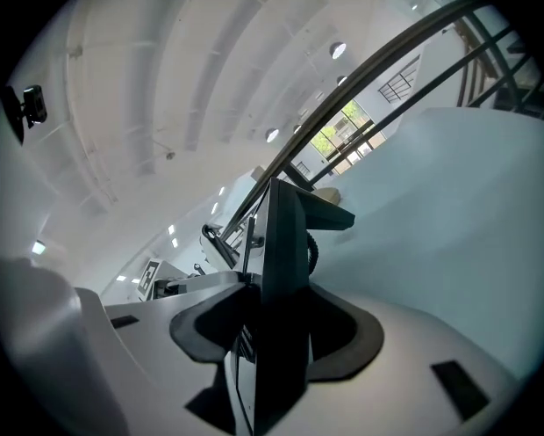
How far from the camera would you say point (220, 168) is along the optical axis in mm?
4017

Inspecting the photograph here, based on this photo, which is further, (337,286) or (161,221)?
(161,221)

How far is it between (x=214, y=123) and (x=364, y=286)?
4.65 metres

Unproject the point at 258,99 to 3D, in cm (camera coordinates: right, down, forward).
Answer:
(-47.7, -390.4, 352.1)

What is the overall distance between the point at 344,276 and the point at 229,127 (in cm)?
504.1

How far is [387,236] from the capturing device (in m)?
0.15

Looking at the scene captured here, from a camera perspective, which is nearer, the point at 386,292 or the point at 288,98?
the point at 386,292

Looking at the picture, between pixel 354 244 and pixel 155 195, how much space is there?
3898 millimetres

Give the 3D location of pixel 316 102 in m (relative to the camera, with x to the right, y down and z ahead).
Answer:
(1.880, -5.015, 4.488)

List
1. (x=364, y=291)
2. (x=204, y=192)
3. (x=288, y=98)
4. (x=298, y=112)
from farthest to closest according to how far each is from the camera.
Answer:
(x=298, y=112) → (x=288, y=98) → (x=204, y=192) → (x=364, y=291)

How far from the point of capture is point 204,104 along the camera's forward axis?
253.4 cm

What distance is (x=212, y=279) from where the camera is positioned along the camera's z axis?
0.396 ft

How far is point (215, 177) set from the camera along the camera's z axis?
3.82m

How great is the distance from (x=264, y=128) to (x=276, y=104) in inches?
43.80

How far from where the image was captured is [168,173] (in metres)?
2.99

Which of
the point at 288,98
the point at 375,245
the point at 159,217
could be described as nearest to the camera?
the point at 375,245

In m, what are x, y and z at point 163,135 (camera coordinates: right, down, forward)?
(-2.565, -1.927, 2.328)

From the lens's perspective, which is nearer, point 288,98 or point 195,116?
point 195,116

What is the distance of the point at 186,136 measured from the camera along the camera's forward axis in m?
2.93

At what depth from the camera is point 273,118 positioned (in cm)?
471.8

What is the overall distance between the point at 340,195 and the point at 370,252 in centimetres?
24.5

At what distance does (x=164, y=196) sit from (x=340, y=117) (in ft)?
24.10

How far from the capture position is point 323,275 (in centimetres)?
19.8
